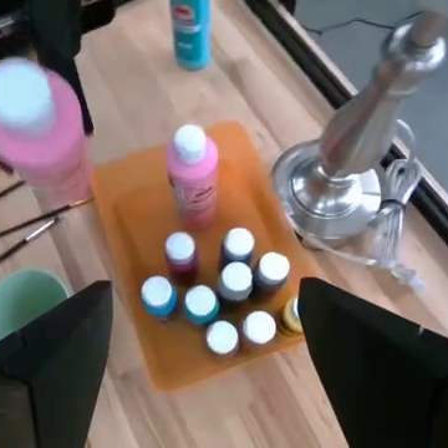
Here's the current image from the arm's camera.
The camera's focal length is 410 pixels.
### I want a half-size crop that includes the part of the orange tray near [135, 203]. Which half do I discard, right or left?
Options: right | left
right

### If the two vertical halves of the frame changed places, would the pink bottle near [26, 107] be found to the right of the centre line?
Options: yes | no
yes

